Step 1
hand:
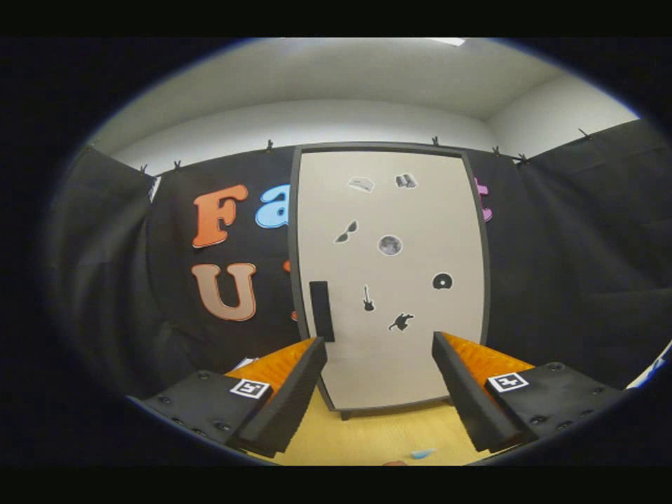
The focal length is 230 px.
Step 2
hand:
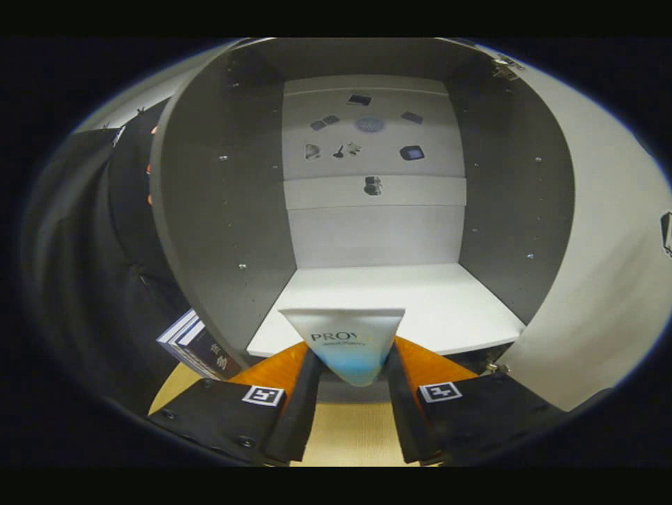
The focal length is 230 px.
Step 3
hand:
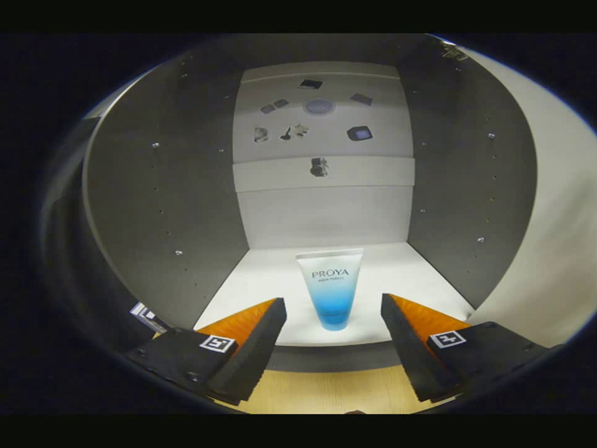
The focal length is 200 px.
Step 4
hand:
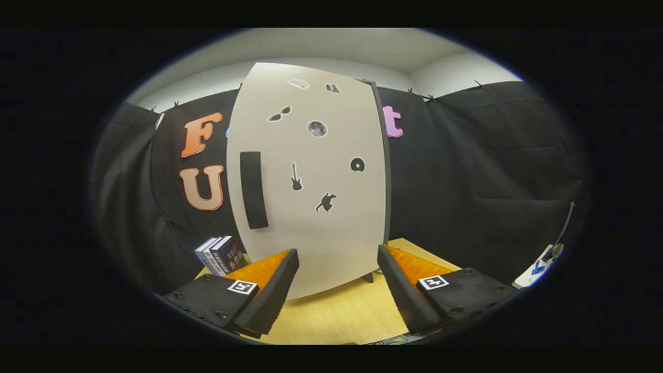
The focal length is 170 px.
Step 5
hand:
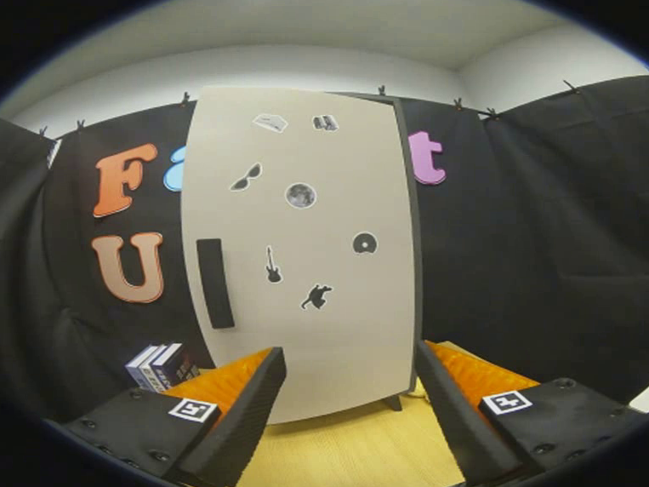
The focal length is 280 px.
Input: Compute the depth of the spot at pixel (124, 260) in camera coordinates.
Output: 772 millimeters
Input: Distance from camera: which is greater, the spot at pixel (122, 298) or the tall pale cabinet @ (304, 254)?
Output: the spot at pixel (122, 298)
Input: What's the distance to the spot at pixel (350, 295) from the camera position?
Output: 334 millimeters
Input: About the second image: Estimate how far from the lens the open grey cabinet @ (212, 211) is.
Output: 220 millimeters
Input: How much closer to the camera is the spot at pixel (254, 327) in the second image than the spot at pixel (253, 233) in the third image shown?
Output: 162 millimeters
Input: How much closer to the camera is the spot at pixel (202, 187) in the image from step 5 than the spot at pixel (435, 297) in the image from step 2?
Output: 69 millimeters
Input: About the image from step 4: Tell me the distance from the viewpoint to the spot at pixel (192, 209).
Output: 673 millimeters
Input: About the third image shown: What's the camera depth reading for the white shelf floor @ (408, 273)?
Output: 303 millimeters
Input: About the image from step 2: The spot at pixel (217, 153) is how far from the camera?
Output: 213 millimeters
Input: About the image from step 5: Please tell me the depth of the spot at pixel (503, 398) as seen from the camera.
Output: 67 millimeters
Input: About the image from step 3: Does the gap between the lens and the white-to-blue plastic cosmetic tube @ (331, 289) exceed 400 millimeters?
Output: no
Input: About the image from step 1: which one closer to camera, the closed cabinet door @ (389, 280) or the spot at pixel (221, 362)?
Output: the closed cabinet door @ (389, 280)
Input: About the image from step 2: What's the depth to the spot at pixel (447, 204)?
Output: 430 millimeters
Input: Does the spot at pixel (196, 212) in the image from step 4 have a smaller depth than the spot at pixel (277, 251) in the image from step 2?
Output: no
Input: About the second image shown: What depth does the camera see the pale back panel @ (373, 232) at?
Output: 470 millimeters
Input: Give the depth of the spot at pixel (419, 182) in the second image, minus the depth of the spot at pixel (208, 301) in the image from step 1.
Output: -520 millimeters
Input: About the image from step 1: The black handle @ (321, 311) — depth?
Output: 404 millimeters
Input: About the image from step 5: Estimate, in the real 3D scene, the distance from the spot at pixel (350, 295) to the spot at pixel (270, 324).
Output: 105 millimeters
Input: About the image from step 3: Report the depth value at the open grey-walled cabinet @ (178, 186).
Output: 234 millimeters
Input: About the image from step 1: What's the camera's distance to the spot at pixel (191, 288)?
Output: 972 millimeters
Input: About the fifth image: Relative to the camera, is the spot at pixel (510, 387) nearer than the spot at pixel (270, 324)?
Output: yes
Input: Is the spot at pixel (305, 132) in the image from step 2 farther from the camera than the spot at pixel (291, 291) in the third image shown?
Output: yes
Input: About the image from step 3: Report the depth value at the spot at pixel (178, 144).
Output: 220 millimeters
